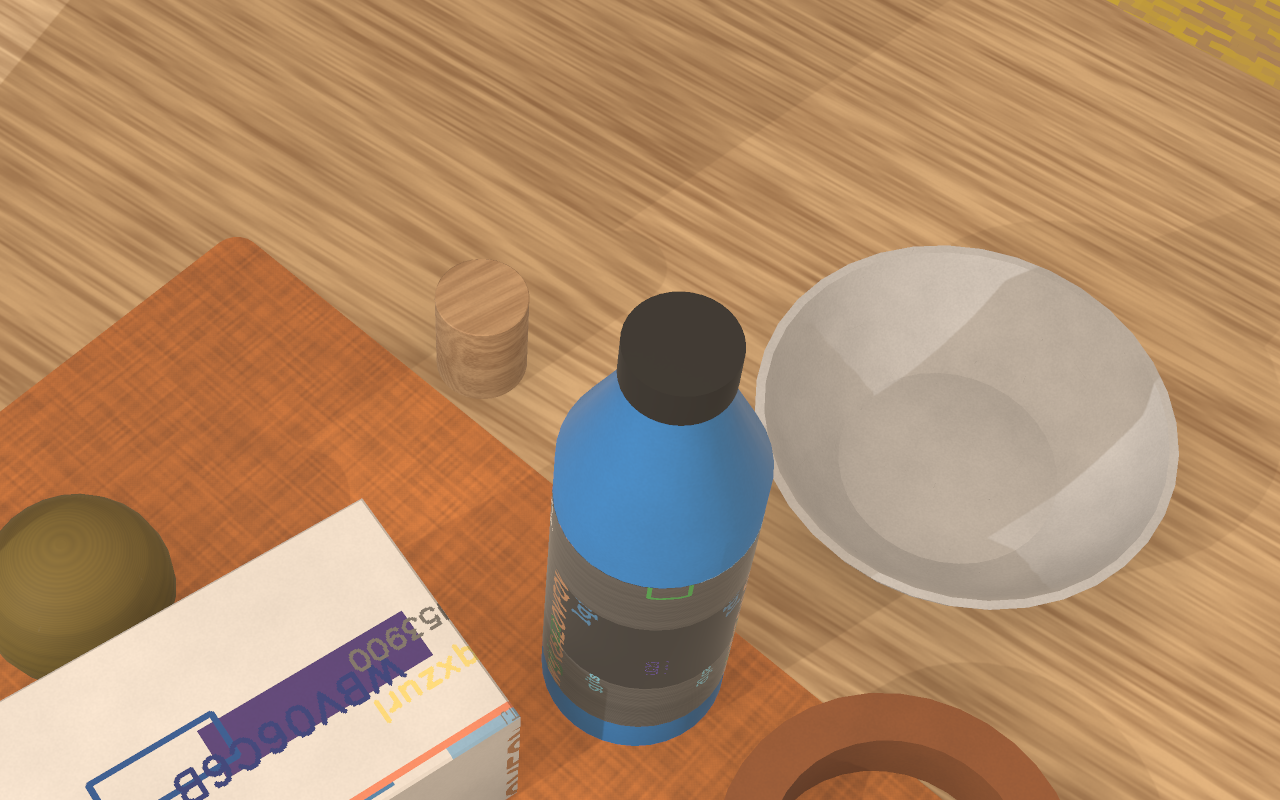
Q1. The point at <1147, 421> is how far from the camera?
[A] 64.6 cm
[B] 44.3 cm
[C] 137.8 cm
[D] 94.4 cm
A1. A

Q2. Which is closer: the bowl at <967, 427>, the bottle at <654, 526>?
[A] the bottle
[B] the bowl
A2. A

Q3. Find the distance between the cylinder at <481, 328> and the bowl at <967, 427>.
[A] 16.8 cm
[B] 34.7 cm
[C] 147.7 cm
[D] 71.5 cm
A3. A

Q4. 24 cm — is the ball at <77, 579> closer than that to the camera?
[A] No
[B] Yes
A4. A

